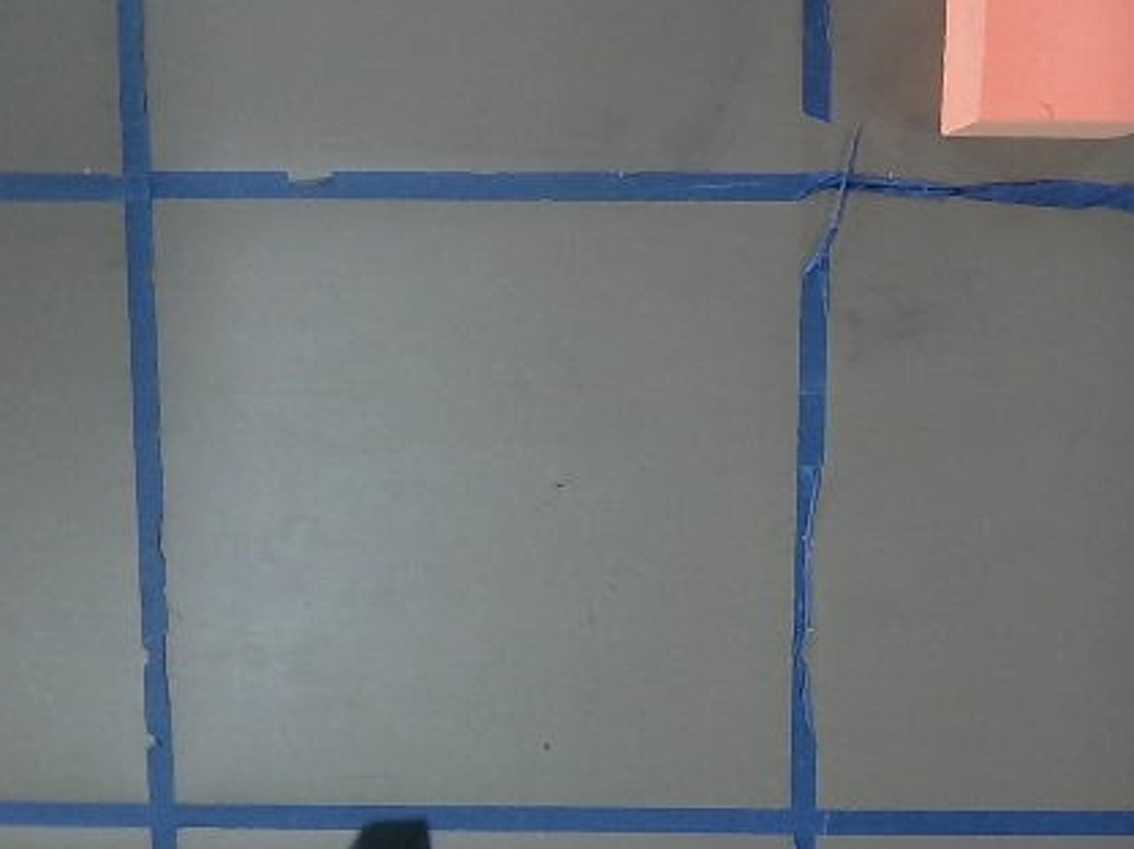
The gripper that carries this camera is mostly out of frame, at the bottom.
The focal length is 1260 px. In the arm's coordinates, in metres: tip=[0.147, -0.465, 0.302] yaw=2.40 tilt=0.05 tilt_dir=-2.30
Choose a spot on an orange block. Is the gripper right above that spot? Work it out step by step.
Orange block: pixel (1056, 4)
Going straight down, the gripper lands at: (756, 501)
Offset right in the picture ≈ 0.094 m
Offset up in the picture ≈ 0.162 m
Picture right, in the arm's axes = (cos(yaw), sin(yaw)) = (cos(2.40), sin(2.40)) = (-0.737, 0.675)
Picture up, in the arm's axes = (-sin(yaw), cos(yaw)) = (-0.675, -0.737)
Move = offset right × picture right + offset up × picture up = 0.094 × (-0.737, 0.675) + 0.162 × (-0.675, -0.737) = (-0.179, -0.056) m
Goal = tip + move = (0.147, -0.465) + (-0.179, -0.056) = (-0.032, -0.521) m
Length of the move = √((-0.179)² + (-0.056)²) = 0.188 m
Lined up (within 0.02 m)? 0.188 ≥ 0.02, so no
